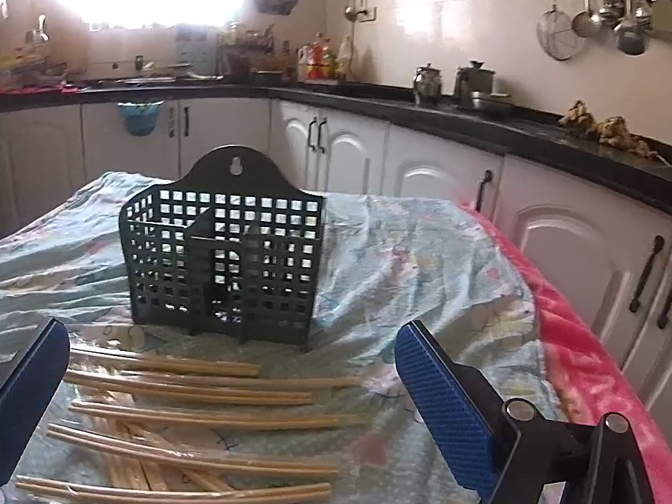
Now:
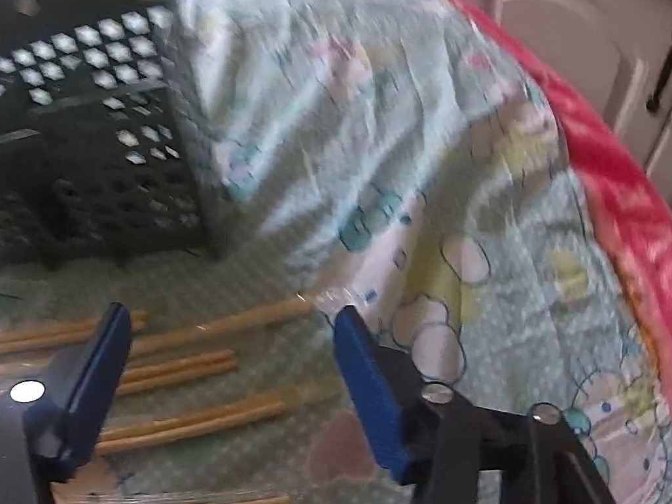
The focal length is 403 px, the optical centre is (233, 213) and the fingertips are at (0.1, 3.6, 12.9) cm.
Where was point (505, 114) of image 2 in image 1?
[499, 305]
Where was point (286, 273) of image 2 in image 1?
[347, 366]
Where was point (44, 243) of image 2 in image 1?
[196, 315]
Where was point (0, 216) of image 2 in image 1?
[178, 286]
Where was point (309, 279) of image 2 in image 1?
[360, 371]
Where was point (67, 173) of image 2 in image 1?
[241, 274]
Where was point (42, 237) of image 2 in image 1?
[198, 309]
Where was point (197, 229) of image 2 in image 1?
[302, 331]
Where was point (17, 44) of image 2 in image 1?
[218, 190]
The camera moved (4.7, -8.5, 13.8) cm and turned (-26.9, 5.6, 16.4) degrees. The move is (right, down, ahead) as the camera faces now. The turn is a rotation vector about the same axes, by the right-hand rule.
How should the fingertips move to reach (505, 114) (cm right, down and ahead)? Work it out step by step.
In image 1: (499, 305)
Lens distortion: too large to triangulate
Depth by eye ~ 24.3 cm
Right of the camera ~ 20.3 cm
Down from the camera ~ -7.4 cm
Offset = (right, down, depth) - fingertips = (20.3, -7.4, 24.3) - (0.1, 3.6, 12.9) = (20.2, -11.0, 11.4) cm
Is that point where the fingertips would close? no
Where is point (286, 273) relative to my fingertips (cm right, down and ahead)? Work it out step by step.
In image 1: (347, 366)
Lens distortion: too large to triangulate
Depth by eye ~ 20.4 cm
Right of the camera = (x - centre x) * depth / focal length = (286 - 233) * 20.4 / 403 = 2.7 cm
Down from the camera = (y - centre y) * depth / focal length = (273 - 213) * 20.4 / 403 = 3.0 cm
Offset = (right, down, depth) - fingertips = (2.7, 3.0, 20.4) - (0.1, 3.6, 12.9) = (2.6, -0.6, 7.5) cm
Is that point where the fingertips would close? no
